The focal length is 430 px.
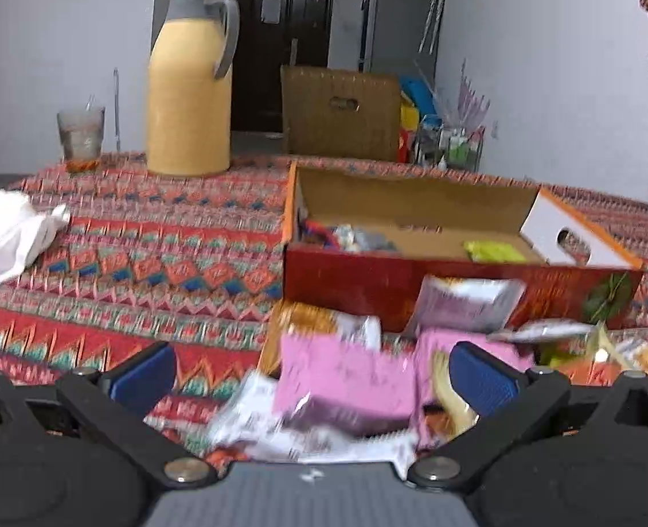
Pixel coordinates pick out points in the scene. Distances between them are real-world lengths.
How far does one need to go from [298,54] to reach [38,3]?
9.709ft

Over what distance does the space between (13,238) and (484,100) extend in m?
2.218

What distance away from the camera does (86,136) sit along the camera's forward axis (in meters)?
0.592

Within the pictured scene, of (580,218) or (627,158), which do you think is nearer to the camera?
(580,218)

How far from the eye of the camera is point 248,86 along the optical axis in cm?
453.0

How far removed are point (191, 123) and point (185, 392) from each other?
473mm

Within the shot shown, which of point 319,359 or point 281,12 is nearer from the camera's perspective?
point 319,359

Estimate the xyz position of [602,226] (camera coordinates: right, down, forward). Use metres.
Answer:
(0.478, -0.057, 0.621)

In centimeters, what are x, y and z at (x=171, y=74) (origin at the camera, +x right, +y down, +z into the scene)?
(-22.6, -27.6, 56.1)

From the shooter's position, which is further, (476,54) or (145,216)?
(476,54)

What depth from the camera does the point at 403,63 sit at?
2871mm

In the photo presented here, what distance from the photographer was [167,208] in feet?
1.669

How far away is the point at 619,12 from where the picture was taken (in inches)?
36.45

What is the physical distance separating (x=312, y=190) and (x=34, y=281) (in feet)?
1.049

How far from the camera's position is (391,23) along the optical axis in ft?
8.973

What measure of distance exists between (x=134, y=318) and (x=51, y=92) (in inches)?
117.29

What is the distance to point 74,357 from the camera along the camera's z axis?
0.832ft

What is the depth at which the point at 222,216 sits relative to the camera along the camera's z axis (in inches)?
19.90

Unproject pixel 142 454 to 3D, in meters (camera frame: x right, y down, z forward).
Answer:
(-0.030, 0.033, 0.063)

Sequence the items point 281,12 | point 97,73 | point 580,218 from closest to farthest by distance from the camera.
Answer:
point 580,218 < point 97,73 < point 281,12

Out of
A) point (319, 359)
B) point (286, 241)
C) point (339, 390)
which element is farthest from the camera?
point (286, 241)

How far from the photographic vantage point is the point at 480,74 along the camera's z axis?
207.7 centimetres

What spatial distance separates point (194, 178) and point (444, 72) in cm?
262.0
